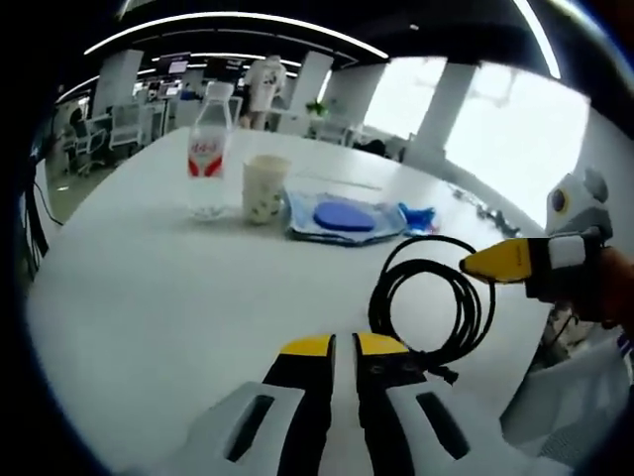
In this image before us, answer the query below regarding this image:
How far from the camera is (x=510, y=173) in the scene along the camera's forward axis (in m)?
1.645

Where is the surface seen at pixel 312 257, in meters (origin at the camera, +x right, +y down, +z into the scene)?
(-0.031, 0.015, 0.257)

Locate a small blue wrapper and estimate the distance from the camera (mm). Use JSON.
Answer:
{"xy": [417, 215], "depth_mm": 435}

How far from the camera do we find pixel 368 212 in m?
0.390

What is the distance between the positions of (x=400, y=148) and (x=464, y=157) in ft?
3.058

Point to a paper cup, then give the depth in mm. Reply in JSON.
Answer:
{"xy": [264, 186], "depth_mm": 238}

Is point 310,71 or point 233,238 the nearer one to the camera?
point 233,238

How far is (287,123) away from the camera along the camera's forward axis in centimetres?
264.0

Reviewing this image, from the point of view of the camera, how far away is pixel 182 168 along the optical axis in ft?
1.138

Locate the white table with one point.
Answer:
(149, 278)

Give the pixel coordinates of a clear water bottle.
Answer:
(205, 162)

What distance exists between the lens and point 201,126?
0.562 feet

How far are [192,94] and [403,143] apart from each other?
4.559 meters

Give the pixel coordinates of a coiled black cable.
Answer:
[432, 301]

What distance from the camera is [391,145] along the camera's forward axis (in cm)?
280.0

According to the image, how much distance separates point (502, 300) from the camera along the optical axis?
31.5 cm

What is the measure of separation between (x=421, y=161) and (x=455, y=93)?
6.255ft

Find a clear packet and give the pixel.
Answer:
(343,217)

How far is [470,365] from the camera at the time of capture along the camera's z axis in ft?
0.591

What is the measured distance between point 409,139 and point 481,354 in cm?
150.9

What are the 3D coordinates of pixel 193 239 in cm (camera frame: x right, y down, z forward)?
(-17.4, -0.6, 21.1)

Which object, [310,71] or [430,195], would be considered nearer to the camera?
[430,195]

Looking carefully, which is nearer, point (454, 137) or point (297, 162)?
point (297, 162)
